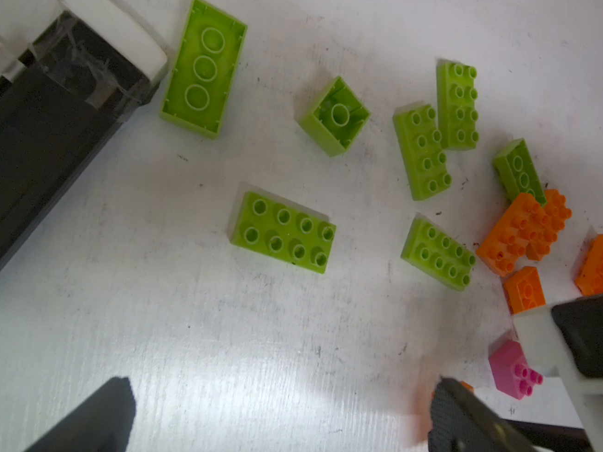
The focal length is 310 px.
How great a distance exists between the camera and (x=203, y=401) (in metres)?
0.177

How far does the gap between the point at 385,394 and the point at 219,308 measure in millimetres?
142

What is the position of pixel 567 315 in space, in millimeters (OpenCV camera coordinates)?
(137, 43, 170)

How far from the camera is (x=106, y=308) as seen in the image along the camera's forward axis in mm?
155

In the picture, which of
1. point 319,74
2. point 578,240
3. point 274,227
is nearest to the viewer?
point 274,227

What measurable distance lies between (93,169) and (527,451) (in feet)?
0.619

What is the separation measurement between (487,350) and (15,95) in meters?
0.363

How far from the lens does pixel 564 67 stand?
13.08 inches

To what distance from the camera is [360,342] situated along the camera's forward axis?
22.5 cm

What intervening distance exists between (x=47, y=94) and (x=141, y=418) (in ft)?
0.521

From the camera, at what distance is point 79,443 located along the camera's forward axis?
0.069m

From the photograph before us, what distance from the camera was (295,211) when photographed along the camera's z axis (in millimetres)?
192

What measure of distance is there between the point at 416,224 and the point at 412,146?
54mm

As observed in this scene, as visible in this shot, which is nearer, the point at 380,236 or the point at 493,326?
the point at 380,236

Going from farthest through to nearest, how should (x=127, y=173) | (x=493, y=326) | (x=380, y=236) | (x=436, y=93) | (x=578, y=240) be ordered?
1. (x=578, y=240)
2. (x=493, y=326)
3. (x=436, y=93)
4. (x=380, y=236)
5. (x=127, y=173)

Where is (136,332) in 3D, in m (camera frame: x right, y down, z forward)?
(-0.089, 0.053, 0.161)

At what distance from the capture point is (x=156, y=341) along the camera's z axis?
166 mm

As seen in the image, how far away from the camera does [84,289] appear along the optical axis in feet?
0.492

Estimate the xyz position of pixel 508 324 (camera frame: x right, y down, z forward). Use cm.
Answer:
(18.8, 8.4, 29.7)

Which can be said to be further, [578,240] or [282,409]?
[578,240]

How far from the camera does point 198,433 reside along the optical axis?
6.93 inches

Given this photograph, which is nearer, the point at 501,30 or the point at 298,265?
the point at 298,265

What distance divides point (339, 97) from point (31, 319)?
0.202m
